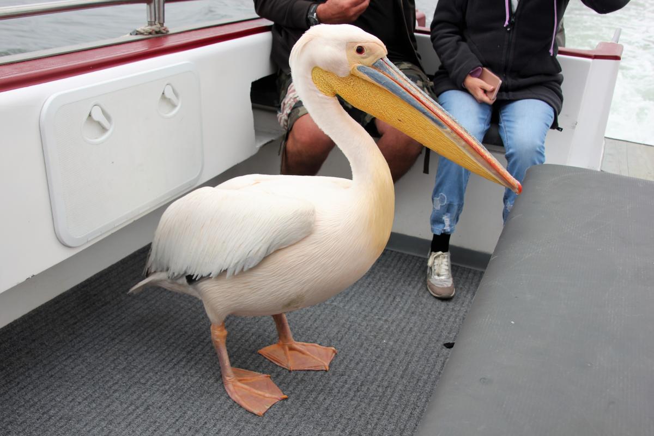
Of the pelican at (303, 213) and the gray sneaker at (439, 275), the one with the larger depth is the gray sneaker.
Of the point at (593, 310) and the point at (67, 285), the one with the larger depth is the point at (67, 285).
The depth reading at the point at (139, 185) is 2.1 metres.
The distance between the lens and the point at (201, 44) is 2.2 metres.
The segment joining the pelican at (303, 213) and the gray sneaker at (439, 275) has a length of 0.8 metres.
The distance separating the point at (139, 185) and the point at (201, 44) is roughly 0.4 metres.
